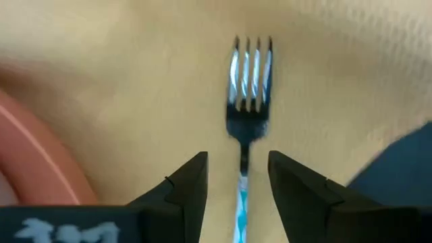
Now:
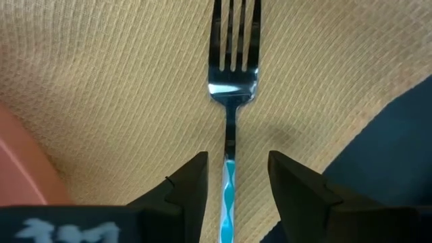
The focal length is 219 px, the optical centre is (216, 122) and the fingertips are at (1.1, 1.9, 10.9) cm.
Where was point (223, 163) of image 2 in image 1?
[238, 192]
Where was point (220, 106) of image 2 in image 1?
[236, 142]
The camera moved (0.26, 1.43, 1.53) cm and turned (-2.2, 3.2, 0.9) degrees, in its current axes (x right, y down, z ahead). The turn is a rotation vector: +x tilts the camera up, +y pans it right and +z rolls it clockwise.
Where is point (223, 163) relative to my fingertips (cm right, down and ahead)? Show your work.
In image 1: (238, 192)
Lens distortion: small
Corrected for the turn = (238, 192) rotated by (2.2, -3.2, -0.9) degrees = (227, 182)
Disparity in y = 182 - 163 = 19 px
Pixels from centre = 182 - 122 = 60 px
Depth = (focal length × move down - pixels from centre × move ahead) / disparity = (219 × 1.43 - 60 × 1.53) / 19 = (313.17 - 91.8) / 19 = 221.37 / 19 = 11.7 cm
Right of the camera = (x - centre x) × depth / focal length = (223 - 216) × 11.7 / 219 = 0.4 cm
Down from the camera = (y - centre y) × depth / focal length = (163 - 122) × 11.7 / 219 = 2.2 cm
From the fingertips = (right, down, depth) - fingertips = (0.4, 2.2, 11.7) - (1.1, 1.9, 10.9) = (-0.7, 0.3, 0.8) cm
Is that point where the fingertips would close? maybe
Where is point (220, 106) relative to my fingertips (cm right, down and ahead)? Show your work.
In image 1: (236, 142)
Lens distortion: small
Corrected for the turn = (236, 142) rotated by (2.2, -3.2, -0.9) degrees = (224, 133)
Disparity in y = 133 - 106 = 27 px
Pixels from centre = 133 - 122 = 11 px
Depth = (focal length × move down - pixels from centre × move ahead) / disparity = (219 × 1.43 - 11 × 1.53) / 27 = (313.17 - 16.83) / 27 = 296.34 / 27 = 11.0 cm
Right of the camera = (x - centre x) × depth / focal length = (220 - 216) × 11.0 / 219 = 0.2 cm
Down from the camera = (y - centre y) × depth / focal length = (106 - 122) × 11.0 / 219 = -0.8 cm
From the fingertips = (right, down, depth) - fingertips = (0.2, -0.8, 11.0) - (1.1, 1.9, 10.9) = (-0.9, -2.7, 0.1) cm
Is that point where the fingertips would close? no
